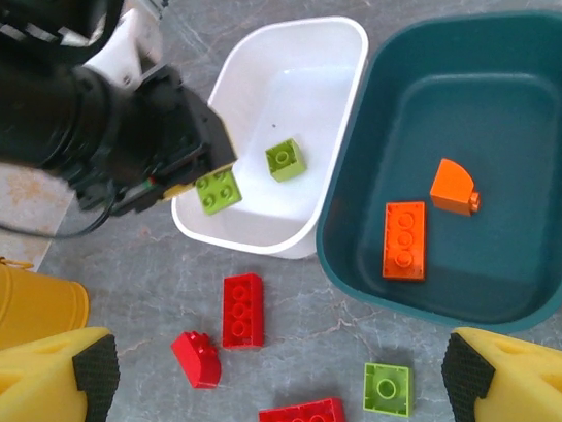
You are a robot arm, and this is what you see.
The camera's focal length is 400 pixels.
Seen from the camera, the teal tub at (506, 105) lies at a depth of 0.345 meters.
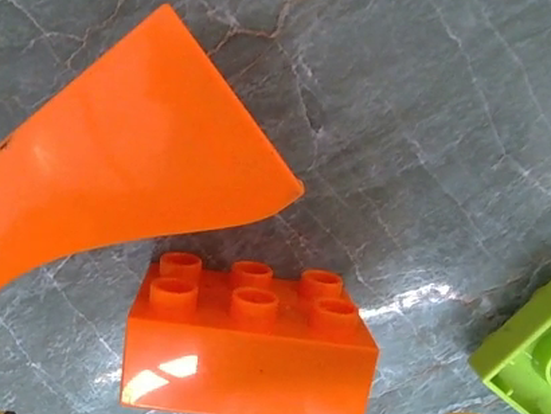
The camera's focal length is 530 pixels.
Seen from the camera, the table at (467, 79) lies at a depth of 0.121 meters.
